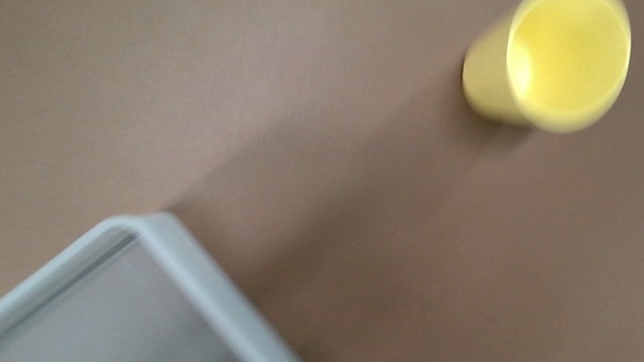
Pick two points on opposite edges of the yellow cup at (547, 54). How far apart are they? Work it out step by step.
True span: about 8.2 cm
Endpoints: (510, 13), (603, 115)
Span in the image = sqrt((603 - 510)^2 + (115 - 13)^2) = 138 px
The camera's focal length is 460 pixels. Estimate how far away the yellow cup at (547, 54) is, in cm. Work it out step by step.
Distance from the camera = focal length * true span / span in the image = 460 * 8.2 / 138 = 27.3 cm
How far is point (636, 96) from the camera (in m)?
0.346
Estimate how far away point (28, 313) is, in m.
0.299
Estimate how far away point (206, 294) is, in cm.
25.0
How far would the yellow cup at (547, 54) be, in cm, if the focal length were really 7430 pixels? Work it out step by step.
Distance from the camera = focal length * true span / span in the image = 7430 * 8.2 / 138 = 441.5 cm
